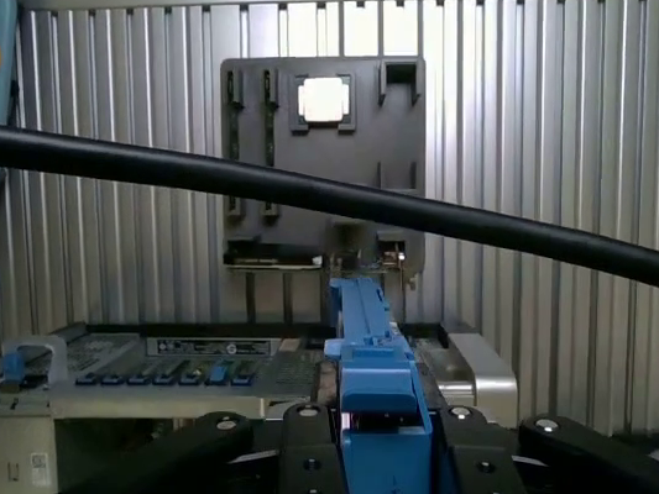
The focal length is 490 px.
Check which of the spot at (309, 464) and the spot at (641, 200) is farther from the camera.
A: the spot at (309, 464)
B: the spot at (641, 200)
B
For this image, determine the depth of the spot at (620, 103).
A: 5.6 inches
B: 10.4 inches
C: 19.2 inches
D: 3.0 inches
C
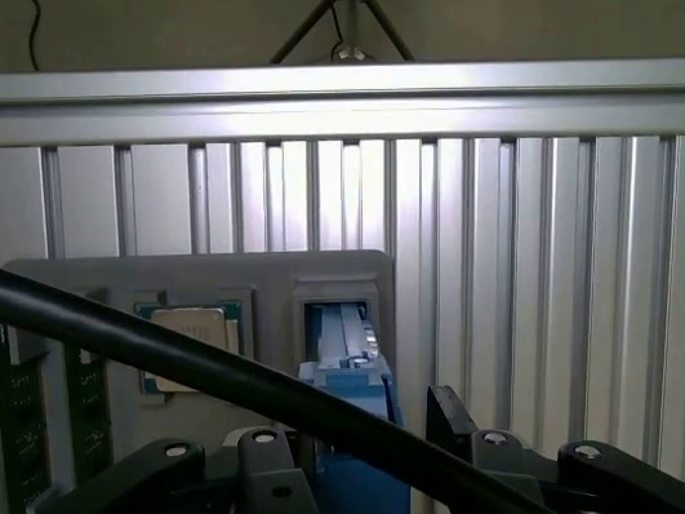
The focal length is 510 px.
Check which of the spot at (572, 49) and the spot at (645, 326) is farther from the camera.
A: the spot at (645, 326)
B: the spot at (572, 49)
B
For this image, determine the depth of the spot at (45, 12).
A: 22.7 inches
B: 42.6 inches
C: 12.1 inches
B
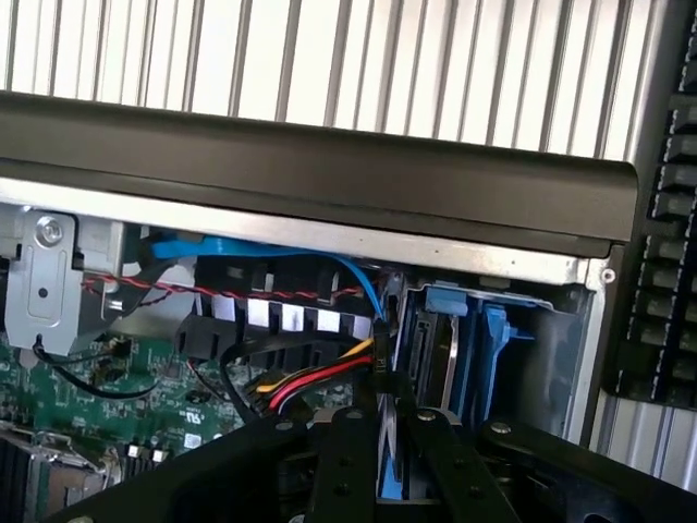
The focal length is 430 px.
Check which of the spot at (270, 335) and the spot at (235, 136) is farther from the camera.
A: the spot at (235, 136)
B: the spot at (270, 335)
B
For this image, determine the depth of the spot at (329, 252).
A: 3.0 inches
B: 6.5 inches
B
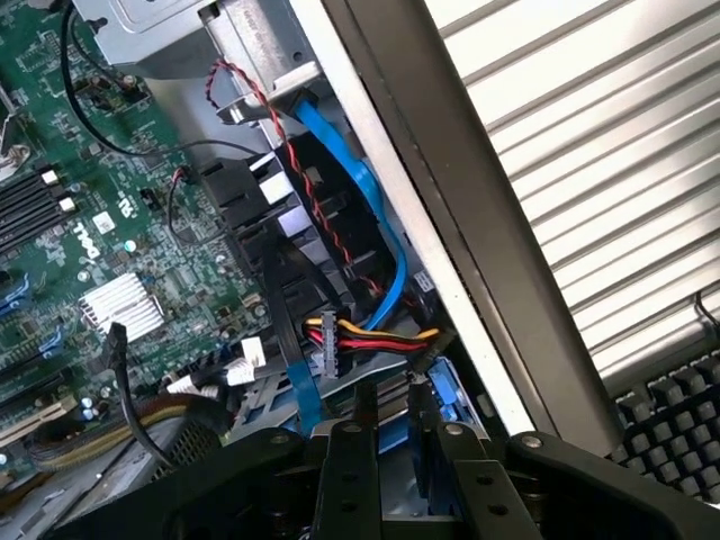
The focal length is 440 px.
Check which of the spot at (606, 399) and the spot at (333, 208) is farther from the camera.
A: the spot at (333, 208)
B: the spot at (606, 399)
A
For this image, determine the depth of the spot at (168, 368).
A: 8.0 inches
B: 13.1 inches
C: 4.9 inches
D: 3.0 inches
B
